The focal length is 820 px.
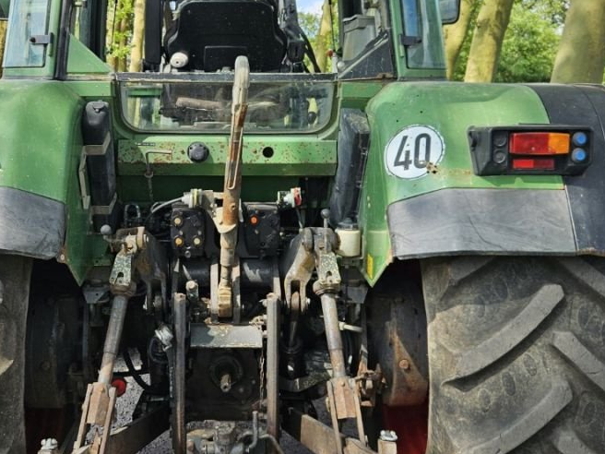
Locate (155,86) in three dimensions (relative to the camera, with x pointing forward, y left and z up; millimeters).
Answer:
(3058, 561, 536)

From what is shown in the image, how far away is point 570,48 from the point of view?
21.0 feet

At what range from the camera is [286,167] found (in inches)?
119

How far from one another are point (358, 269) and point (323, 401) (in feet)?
6.21

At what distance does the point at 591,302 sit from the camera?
240 centimetres

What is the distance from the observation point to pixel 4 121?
7.55ft

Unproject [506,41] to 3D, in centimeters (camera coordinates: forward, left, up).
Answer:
(4140, -1015, 931)

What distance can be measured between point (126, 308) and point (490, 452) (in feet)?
4.13

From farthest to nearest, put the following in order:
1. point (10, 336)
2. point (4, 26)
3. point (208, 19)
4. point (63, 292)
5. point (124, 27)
point (4, 26)
point (124, 27)
point (208, 19)
point (63, 292)
point (10, 336)

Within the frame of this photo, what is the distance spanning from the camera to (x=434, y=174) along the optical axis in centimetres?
238

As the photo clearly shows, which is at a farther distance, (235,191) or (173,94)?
(173,94)

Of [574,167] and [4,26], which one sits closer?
[574,167]

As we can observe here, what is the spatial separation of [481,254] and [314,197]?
1038 mm

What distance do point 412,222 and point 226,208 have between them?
0.60 meters

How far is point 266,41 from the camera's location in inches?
172

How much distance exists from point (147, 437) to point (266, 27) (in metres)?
2.40

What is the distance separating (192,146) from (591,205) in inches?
53.9

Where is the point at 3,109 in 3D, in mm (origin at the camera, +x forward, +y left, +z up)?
(2327, 880, 345)

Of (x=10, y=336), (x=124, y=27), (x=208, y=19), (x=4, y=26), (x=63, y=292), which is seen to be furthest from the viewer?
(x=4, y=26)

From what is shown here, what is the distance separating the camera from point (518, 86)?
2585mm

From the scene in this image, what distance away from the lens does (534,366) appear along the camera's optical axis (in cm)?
235

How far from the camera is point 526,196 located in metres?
2.36

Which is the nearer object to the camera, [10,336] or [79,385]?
[10,336]
